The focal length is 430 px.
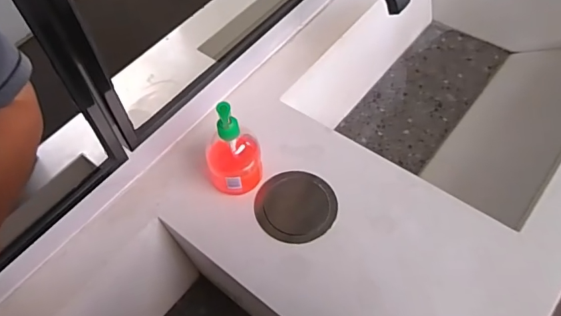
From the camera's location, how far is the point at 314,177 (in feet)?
2.29

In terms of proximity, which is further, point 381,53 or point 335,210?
point 381,53

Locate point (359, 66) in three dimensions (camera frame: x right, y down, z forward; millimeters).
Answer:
(169, -197, 972)

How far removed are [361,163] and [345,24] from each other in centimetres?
33.3

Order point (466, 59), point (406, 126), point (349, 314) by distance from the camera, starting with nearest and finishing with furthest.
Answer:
point (349, 314)
point (406, 126)
point (466, 59)

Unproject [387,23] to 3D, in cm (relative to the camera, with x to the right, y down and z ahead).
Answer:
(23.0, -29.2, 98.6)

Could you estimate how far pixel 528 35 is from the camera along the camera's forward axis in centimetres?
103.5

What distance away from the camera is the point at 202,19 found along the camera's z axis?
3.066ft

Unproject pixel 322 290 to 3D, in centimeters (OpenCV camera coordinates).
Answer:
(5.7, 18.3, 59.8)

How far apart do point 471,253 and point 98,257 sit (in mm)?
549

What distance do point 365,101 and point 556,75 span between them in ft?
1.38

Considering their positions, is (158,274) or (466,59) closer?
(158,274)

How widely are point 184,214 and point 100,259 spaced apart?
0.477 ft

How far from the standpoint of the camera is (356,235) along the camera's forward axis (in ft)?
2.11

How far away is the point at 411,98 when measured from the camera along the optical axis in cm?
100.4

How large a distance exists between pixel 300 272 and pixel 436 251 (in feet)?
0.65

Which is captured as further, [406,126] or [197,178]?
[406,126]

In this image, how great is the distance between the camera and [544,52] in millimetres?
1028

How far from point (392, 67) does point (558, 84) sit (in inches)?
13.92

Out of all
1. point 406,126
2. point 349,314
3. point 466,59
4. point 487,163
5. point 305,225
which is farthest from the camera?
point 466,59

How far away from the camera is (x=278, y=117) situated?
77.5cm

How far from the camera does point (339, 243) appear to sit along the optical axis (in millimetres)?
636

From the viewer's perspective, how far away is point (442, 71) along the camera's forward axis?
106.1 cm
